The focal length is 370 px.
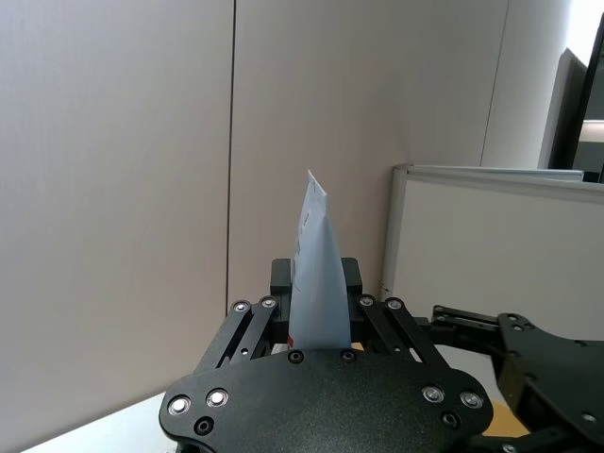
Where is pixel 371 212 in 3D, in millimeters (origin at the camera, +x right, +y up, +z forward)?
(174, 37, 923)

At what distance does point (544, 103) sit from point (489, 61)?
28.73 inches

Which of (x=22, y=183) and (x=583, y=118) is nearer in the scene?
(x=22, y=183)

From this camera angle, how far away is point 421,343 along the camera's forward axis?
14.1 centimetres

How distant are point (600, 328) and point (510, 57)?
3.254 ft

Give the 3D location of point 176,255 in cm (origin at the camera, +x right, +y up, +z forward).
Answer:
(-18.8, -4.1, 55.9)

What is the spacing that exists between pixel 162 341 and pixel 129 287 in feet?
0.374

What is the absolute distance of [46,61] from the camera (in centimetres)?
38.7

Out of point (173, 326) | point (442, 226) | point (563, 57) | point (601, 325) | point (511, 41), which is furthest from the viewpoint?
point (563, 57)

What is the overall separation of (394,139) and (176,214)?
582 millimetres

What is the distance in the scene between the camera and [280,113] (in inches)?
25.13

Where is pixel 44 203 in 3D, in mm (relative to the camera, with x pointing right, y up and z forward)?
(-289, 28, 415)

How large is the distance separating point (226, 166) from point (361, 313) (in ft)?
1.557

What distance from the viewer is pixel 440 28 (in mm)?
919

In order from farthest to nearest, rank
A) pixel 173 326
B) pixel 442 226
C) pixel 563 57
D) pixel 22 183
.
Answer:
1. pixel 563 57
2. pixel 442 226
3. pixel 173 326
4. pixel 22 183

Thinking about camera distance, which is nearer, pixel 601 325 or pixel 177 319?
pixel 177 319

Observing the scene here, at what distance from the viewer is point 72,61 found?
40.3 cm

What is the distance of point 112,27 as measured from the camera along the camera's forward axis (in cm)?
42.4

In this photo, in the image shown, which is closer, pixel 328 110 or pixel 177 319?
pixel 177 319

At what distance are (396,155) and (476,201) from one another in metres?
0.224

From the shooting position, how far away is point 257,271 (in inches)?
27.46

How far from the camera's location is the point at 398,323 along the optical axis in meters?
0.149

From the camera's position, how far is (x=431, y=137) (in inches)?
40.74
